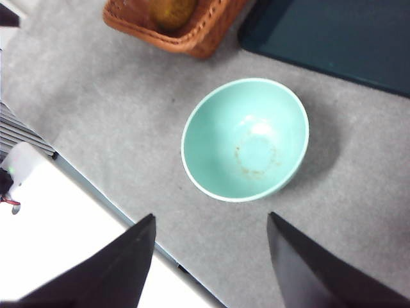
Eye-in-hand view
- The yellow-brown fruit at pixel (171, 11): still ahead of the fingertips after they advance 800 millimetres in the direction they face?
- No.
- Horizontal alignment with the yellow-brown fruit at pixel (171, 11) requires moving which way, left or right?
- Left.
